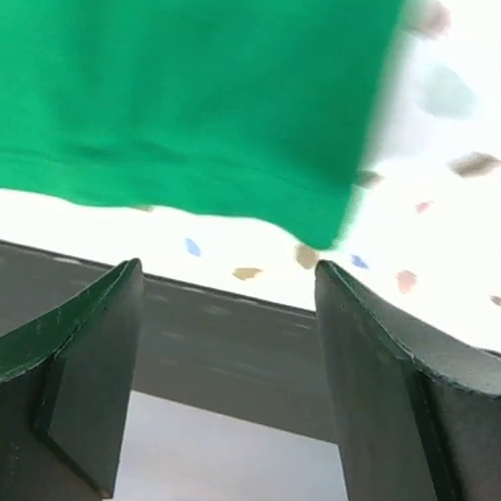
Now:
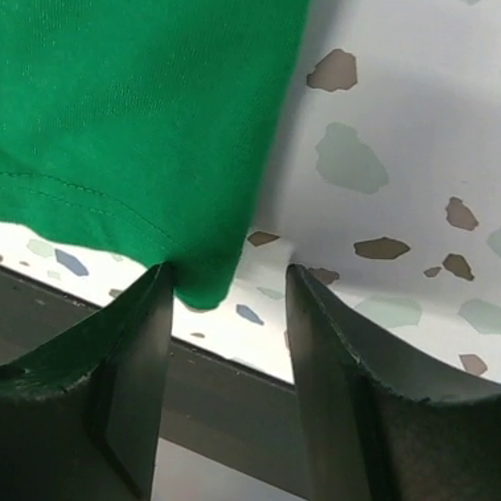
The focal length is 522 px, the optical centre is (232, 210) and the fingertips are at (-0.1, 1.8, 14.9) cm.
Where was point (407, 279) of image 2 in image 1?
[497, 188]
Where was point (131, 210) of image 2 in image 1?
[266, 173]
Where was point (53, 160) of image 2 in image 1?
[201, 143]
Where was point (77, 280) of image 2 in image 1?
[192, 264]
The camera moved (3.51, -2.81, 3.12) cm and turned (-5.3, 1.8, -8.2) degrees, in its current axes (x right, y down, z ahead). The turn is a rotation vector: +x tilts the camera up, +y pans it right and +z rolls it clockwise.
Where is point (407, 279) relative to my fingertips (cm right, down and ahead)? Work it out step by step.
In image 1: (497, 188)
Lens distortion: small
Without the rotation = (497, 188) rotated by (5.3, -1.8, 8.2) degrees = (482, 177)
Shift in y = 177 - 279 = -102 px
Pixels from centre = 177 - 210 = -33 px
Depth = (focal length · move down - pixels from centre · move ahead) / shift = (522 · (-2.81) - (-33) · 3.12) / (-102) = (-1466.82 - (-102.96)) / (-102) = -1363.86 / (-102) = 13.4 cm
Right of the camera = (x - centre x) · depth / focal length = (407 - 232) · 13.4 / 522 = 4.5 cm
Down from the camera = (y - centre y) · depth / focal length = (279 - 210) · 13.4 / 522 = 1.8 cm
Offset = (right, down, depth) - fingertips = (4.5, 1.8, 13.4) - (-0.1, 1.8, 14.9) = (4.6, 0.0, -1.5) cm
Between the fingers? maybe
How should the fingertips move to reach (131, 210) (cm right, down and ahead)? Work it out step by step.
In image 1: (266, 173)
Lens distortion: small
Without the rotation = (266, 173) rotated by (5.3, -1.8, 8.2) degrees = (258, 128)
Shift in x = 258 - 131 = 127 px
Pixels from centre = 258 - 232 = 26 px
Depth = (focal length · move right - pixels from centre · move ahead) / shift = (522 · 3.51 - 26 · 3.12) / 127 = (1832.22 - 81.12) / 127 = 1751.1 / 127 = 13.8 cm
Right of the camera = (x - centre x) · depth / focal length = (131 - 232) · 13.8 / 522 = -2.7 cm
Down from the camera = (y - centre y) · depth / focal length = (210 - 210) · 13.8 / 522 = 0.0 cm
Offset = (right, down, depth) - fingertips = (-2.7, 0.0, 13.8) - (-0.1, 1.8, 14.9) = (-2.6, -1.8, -1.1) cm
Between the fingers? no
